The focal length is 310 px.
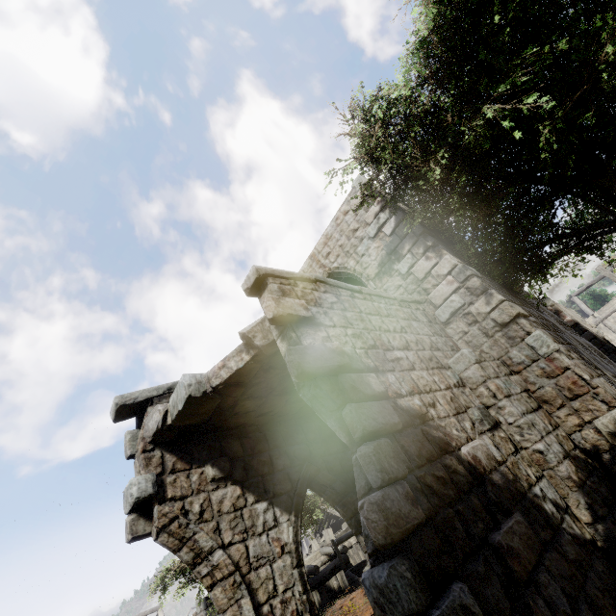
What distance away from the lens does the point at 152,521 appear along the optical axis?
4551mm

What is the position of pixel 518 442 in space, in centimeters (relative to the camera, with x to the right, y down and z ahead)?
(333, 213, 488)

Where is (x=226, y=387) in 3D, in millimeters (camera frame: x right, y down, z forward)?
(-1283, 1253, 4859)

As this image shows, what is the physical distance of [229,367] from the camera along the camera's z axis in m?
4.75

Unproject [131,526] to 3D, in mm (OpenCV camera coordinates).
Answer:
(-2531, 3138, 4414)

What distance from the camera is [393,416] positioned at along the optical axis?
359cm

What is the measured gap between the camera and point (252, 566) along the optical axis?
464cm

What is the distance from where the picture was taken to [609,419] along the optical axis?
199 inches

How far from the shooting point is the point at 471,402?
17.0ft

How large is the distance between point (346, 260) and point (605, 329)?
27669mm

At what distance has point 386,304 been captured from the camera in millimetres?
6430

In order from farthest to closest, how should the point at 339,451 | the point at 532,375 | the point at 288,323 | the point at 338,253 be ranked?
the point at 338,253, the point at 339,451, the point at 532,375, the point at 288,323

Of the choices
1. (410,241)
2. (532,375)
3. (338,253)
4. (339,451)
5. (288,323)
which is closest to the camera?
(288,323)

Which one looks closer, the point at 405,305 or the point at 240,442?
the point at 240,442

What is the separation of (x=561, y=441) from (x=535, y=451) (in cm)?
78

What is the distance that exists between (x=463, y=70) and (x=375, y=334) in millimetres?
5592

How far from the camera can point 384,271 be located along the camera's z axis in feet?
28.9

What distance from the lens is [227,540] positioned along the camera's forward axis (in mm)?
4711

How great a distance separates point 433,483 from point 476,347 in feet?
14.1

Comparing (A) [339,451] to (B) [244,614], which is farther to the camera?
(A) [339,451]

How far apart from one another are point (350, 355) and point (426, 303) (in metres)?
4.40

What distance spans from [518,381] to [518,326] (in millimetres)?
1095

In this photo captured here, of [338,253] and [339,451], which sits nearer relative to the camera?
[339,451]
